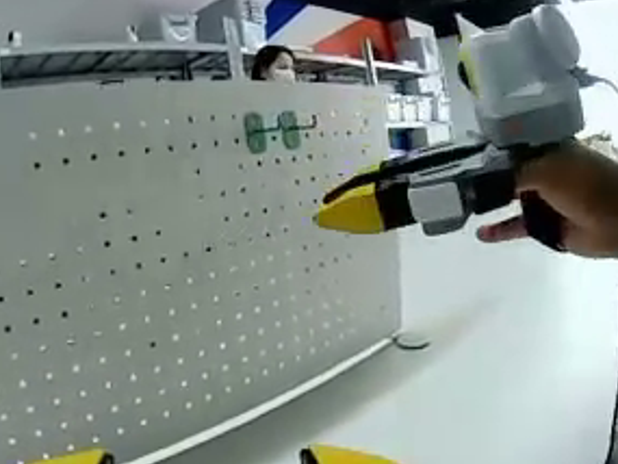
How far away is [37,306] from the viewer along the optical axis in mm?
327

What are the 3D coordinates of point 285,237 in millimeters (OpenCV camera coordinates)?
(-27, 6, 513)

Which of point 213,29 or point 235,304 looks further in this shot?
point 213,29

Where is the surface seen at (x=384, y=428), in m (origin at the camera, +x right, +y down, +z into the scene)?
(0.088, 0.204, 0.452)

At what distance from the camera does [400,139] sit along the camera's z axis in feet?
15.168

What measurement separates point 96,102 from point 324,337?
0.381 metres

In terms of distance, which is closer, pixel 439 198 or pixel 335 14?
pixel 439 198

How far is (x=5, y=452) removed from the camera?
11.89 inches

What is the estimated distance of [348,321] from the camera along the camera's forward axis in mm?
601

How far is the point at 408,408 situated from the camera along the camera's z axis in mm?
482

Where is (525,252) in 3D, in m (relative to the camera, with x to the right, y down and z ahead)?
(0.550, 0.048, 1.063)

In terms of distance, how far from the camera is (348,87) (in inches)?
23.07

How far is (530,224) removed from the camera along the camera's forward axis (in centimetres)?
28.7

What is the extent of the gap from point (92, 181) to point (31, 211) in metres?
0.060

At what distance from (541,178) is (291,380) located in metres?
0.390

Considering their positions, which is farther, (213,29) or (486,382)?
(213,29)

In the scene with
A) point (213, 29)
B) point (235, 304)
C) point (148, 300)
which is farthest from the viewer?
point (213, 29)

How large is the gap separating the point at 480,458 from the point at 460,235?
104.5 centimetres

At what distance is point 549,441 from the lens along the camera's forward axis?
1.226 feet

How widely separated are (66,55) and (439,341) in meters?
2.354

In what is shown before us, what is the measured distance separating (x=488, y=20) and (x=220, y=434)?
580.9 cm

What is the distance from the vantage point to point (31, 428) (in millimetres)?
321

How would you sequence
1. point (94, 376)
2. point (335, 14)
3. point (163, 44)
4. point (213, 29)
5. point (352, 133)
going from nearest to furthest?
point (94, 376), point (352, 133), point (163, 44), point (213, 29), point (335, 14)
